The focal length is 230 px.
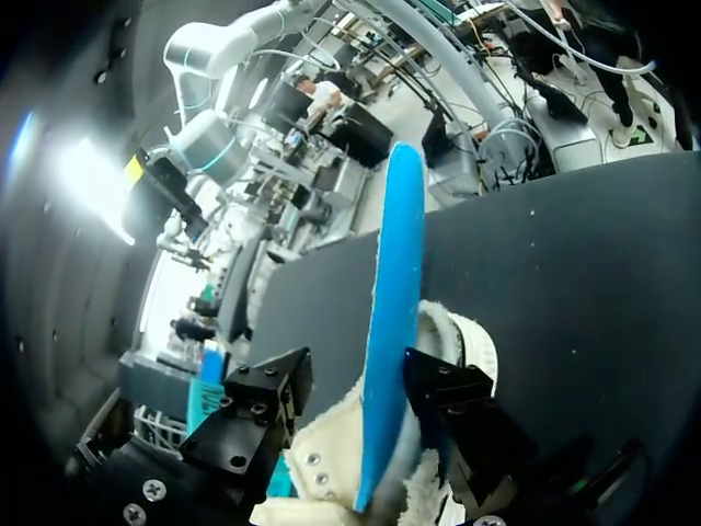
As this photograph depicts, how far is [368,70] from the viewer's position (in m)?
2.858

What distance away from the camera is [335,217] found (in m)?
2.131

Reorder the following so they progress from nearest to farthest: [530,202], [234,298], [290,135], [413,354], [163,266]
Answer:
[413,354] < [530,202] < [234,298] < [290,135] < [163,266]

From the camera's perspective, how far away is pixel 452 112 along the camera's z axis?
583 mm

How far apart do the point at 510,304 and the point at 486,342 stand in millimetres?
34

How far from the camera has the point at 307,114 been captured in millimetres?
1892

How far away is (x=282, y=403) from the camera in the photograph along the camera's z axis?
7.2 centimetres

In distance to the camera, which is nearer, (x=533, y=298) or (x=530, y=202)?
(x=533, y=298)

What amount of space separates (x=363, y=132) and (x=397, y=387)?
2.093 metres

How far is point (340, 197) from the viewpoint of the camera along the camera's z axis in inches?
74.53

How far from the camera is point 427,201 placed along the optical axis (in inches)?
52.66

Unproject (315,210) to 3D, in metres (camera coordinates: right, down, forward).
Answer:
(-0.410, -0.589, 2.269)

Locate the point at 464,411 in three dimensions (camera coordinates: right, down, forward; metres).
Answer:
(0.037, 0.049, 0.062)

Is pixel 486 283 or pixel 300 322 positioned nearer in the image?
pixel 486 283

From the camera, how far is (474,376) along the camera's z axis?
0.245 feet

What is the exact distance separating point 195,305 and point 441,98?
4.794 metres

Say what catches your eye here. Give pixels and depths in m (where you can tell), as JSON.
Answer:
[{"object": "cream shoe", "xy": [466, 340], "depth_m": 0.125}, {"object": "blue insole", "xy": [391, 273]}]

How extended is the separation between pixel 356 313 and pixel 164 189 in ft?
0.981
